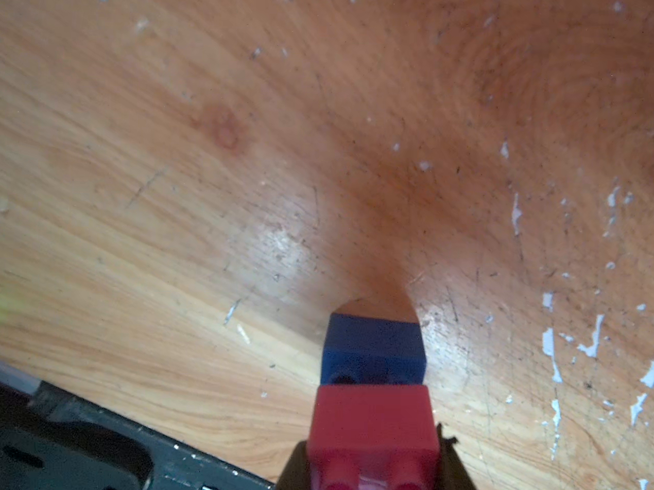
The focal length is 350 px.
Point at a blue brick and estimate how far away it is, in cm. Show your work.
Position in the image: (372, 349)
Endpoints: (324, 348), (425, 355)
Size in pixels = sqrt((425 - 324)^2 + (355 - 348)^2) = 101 px
Actual size: about 3.0 cm
Depth = focal length * actual size / size in pixels = 350 * 3.0 / 101 = 10.4 cm
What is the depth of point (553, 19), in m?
0.088
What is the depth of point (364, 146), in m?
0.100
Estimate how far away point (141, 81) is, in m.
0.094
